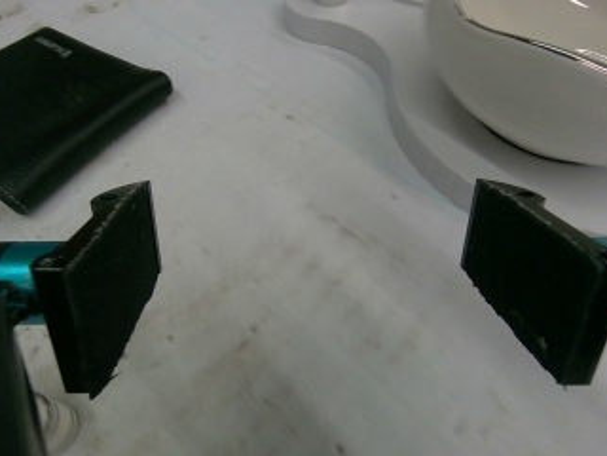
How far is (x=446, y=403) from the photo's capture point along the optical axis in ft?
0.442

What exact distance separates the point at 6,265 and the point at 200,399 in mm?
81

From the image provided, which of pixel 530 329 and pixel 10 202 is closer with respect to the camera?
pixel 530 329

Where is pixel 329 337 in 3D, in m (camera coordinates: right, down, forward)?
(0.009, 0.039, 0.147)

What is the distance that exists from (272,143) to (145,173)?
0.205ft

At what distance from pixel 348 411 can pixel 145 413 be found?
6.6cm

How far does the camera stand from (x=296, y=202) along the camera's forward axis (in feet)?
0.593

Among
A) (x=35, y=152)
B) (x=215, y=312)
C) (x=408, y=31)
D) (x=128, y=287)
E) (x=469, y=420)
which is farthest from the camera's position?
(x=408, y=31)

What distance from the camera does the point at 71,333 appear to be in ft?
0.231

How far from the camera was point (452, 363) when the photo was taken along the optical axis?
0.142m

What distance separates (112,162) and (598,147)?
0.648 ft

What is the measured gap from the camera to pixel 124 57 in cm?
24.4

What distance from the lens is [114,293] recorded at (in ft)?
0.275

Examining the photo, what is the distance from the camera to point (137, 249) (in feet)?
0.313

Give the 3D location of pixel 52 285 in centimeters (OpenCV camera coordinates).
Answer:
(-4.3, 1.0, 6.8)

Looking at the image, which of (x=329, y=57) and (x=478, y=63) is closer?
(x=478, y=63)

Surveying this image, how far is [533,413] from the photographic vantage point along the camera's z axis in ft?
0.437

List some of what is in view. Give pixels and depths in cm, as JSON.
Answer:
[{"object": "bowl", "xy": [577, 80], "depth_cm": 12.0}]
